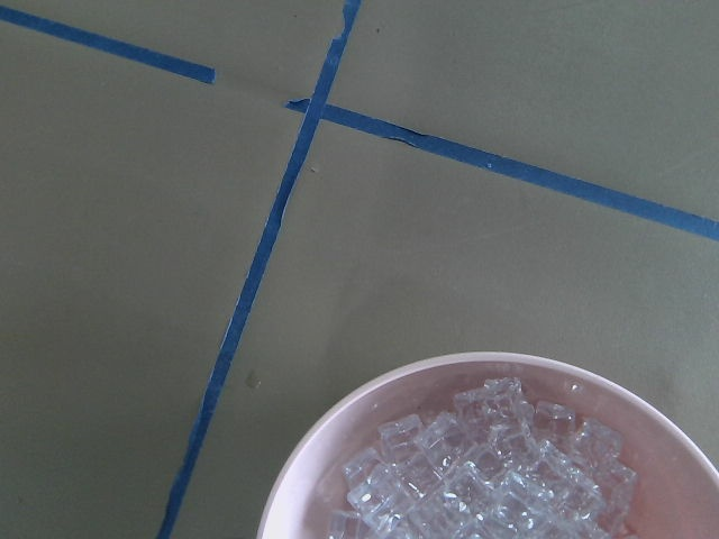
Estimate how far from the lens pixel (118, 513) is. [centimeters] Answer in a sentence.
Looking through the camera, pixel (118, 513) is about 33.6cm away.
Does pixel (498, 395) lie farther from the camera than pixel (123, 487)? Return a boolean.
False
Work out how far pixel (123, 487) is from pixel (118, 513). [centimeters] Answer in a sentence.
The actual distance between pixel (123, 487) and pixel (118, 513) is close to 1.7cm.
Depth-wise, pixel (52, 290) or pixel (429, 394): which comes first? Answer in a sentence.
Of the two, pixel (52, 290) and pixel (429, 394), the one nearest the camera is pixel (429, 394).
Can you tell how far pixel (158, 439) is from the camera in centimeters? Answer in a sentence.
The range from the camera to pixel (158, 439) is 33.4cm.
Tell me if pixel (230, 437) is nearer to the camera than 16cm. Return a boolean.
False
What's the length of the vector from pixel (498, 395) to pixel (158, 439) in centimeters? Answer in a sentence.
The direct distance between pixel (498, 395) and pixel (158, 439) works out to 21.7cm.
